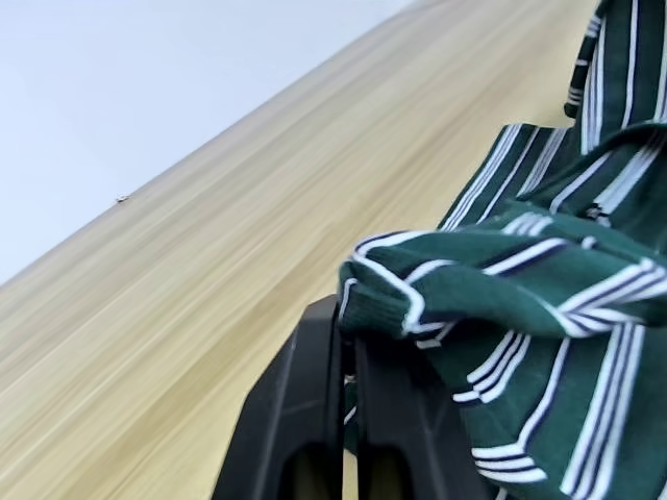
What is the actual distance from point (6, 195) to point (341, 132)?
0.511 m

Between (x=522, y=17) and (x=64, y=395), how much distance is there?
808mm

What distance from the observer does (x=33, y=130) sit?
466mm

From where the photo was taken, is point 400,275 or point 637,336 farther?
point 637,336

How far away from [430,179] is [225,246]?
234 millimetres

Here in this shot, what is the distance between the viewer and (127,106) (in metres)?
0.538

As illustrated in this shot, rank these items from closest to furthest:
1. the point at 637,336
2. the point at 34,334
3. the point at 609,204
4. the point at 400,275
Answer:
the point at 400,275, the point at 637,336, the point at 609,204, the point at 34,334

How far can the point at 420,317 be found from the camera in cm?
6.3

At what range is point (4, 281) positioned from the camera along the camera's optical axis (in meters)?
0.512

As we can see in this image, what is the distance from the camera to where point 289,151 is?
496 mm

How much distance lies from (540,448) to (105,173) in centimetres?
68.3

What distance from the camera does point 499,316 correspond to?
0.065 m

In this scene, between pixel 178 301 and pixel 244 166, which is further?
pixel 244 166

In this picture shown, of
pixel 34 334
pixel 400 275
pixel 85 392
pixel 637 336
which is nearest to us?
pixel 400 275

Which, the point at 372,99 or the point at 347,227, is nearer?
the point at 347,227

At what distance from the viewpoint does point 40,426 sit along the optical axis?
0.256 m

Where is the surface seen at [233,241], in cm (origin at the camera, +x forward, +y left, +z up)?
(36.3, 12.0, 3.4)

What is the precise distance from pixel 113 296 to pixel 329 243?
27.0 cm

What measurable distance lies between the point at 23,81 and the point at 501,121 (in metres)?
0.642

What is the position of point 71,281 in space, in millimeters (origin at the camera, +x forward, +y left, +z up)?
(441, 373, -16)

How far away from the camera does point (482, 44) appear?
20.06 inches

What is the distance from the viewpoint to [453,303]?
0.064 metres

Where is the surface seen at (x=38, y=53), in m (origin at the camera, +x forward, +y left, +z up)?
(0.438, 0.430, 0.311)
